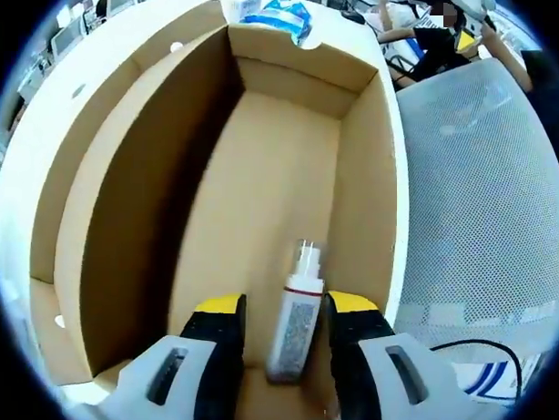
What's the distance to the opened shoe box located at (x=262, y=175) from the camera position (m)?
about 0.177 m
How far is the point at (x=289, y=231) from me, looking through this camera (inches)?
about 6.7 in
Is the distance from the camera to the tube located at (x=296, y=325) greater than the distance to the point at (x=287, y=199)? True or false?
false
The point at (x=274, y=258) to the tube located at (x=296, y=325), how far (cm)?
about 6.1 cm
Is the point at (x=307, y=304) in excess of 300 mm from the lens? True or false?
false
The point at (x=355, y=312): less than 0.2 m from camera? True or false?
true
